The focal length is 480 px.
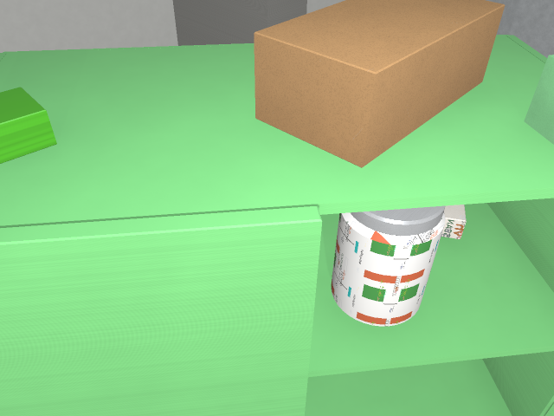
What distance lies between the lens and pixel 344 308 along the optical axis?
17.13 inches

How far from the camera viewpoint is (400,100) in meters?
0.313

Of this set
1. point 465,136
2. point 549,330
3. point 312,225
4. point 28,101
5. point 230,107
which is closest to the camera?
point 312,225

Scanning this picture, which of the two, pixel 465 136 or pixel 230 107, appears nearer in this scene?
pixel 465 136

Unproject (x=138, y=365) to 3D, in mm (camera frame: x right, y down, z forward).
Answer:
(-97, 111, 338)

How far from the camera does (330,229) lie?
536 millimetres

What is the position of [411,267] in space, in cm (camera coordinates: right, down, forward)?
(10.7, 4.7, 38.2)

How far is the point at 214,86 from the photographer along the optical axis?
410 millimetres

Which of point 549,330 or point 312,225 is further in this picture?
point 549,330

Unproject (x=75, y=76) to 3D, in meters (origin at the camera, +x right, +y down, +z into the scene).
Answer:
(-0.177, -0.115, 0.422)

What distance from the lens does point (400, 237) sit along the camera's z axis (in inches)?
14.37

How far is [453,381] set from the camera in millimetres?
587

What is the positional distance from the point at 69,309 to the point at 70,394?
95 millimetres

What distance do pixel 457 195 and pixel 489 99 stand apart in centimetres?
14.5

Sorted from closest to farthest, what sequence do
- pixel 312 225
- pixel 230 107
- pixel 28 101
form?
pixel 312 225, pixel 28 101, pixel 230 107

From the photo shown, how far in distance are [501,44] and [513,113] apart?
0.512 ft

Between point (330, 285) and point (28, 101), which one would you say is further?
point (330, 285)

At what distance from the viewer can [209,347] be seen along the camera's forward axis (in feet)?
1.100

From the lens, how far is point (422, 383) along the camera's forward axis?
584 millimetres

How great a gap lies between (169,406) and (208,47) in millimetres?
333

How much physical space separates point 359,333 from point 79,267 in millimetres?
254

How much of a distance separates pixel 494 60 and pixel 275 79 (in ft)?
0.830

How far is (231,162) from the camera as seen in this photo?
1.047ft
